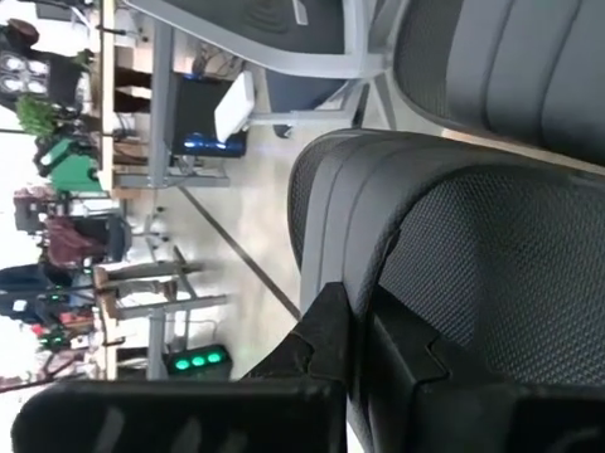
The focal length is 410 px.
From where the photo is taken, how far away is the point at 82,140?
265.6 cm

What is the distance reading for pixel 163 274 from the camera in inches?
127.18

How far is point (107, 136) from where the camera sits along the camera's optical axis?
2.47 meters

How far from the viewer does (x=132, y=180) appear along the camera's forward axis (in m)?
2.75

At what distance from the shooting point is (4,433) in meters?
3.26

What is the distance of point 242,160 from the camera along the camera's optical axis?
109.53 inches

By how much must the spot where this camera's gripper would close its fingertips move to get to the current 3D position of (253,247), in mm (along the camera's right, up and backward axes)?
(-322, -114, -2519)

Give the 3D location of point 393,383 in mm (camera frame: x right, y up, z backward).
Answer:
(16, -27, -68)

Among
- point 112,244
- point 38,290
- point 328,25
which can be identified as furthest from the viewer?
point 112,244

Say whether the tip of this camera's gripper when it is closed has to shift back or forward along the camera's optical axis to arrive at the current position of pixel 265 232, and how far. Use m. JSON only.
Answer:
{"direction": "forward", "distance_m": 2.389}

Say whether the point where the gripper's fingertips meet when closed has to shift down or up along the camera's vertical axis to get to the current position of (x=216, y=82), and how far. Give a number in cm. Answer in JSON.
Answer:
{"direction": "up", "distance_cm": 88.3}

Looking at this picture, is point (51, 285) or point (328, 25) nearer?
point (328, 25)

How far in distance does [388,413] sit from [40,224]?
392.8cm

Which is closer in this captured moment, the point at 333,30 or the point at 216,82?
the point at 333,30

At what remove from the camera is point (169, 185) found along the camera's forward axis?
2.72 meters

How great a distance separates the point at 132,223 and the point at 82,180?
1.29 m

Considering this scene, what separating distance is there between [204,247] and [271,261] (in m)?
1.06

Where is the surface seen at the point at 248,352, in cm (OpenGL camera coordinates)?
(-34.6, -82.3, -265.2)

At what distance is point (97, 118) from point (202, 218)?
3.624 feet

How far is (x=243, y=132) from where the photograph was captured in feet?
8.96

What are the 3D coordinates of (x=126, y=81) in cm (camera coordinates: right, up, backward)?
(-130.1, 107.8, -306.5)

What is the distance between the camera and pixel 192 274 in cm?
336.5

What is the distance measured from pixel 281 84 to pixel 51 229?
9.676 feet

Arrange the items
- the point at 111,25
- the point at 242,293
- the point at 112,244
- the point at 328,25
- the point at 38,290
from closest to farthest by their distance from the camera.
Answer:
the point at 328,25, the point at 111,25, the point at 242,293, the point at 38,290, the point at 112,244

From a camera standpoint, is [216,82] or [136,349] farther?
[136,349]

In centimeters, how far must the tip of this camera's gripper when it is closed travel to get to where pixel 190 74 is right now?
258.9

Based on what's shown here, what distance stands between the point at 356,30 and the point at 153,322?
2.35 meters
